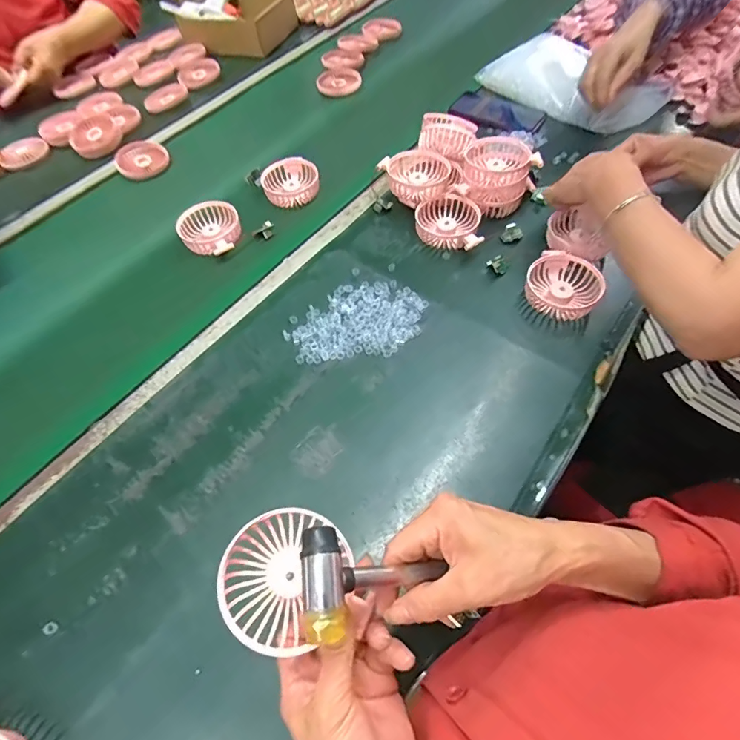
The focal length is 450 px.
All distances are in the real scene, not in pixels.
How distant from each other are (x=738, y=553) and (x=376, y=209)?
573 millimetres

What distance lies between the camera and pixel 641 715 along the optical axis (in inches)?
8.69

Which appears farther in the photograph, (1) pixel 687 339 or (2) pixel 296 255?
(2) pixel 296 255

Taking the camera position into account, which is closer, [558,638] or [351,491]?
[558,638]

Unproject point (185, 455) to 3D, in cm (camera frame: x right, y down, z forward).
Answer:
(-19.9, 9.2, 48.8)

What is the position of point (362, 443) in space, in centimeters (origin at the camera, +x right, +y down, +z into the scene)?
(-0.8, 7.8, 48.4)

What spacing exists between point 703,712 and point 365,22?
1237mm

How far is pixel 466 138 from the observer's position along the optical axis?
66.1 cm

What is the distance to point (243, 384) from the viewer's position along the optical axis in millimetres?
528

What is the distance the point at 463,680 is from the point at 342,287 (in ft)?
1.46

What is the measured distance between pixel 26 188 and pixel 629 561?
3.474 feet

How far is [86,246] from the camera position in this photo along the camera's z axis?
75.8 cm

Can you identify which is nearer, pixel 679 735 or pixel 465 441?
pixel 679 735

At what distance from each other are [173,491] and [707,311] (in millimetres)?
536

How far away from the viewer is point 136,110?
869 millimetres

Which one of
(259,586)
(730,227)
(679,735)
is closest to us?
(679,735)

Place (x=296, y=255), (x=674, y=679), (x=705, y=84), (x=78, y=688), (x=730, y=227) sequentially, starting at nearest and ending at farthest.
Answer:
1. (x=674, y=679)
2. (x=78, y=688)
3. (x=730, y=227)
4. (x=296, y=255)
5. (x=705, y=84)

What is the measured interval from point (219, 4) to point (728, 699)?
1.32 m

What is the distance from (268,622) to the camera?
307 mm

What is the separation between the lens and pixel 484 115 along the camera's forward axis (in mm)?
793

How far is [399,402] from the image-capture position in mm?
508

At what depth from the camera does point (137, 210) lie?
2.572 feet

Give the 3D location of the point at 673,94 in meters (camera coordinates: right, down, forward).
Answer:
(0.528, -0.479, 0.790)
